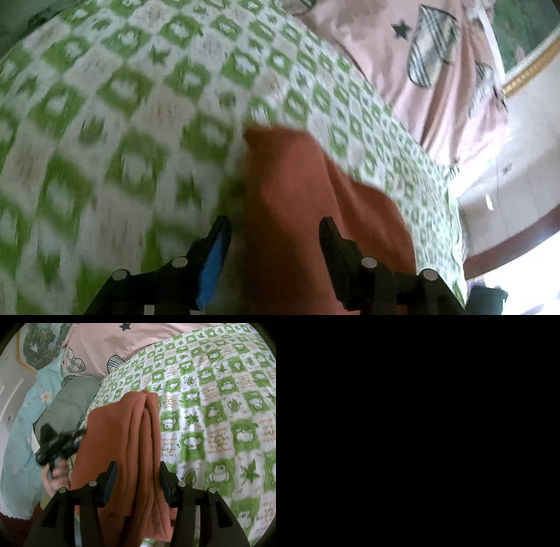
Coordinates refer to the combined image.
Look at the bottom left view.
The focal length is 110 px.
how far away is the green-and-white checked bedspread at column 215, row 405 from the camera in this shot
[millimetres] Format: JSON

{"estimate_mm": 130}

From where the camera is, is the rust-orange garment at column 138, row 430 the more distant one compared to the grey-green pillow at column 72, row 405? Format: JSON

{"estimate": false}

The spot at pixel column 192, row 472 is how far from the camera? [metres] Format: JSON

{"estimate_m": 0.120}

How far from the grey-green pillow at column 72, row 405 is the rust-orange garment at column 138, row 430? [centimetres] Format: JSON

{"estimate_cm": 53.8}

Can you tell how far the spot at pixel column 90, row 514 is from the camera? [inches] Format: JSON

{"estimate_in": 1.8}

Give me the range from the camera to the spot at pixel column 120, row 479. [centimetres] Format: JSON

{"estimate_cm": 10.8}

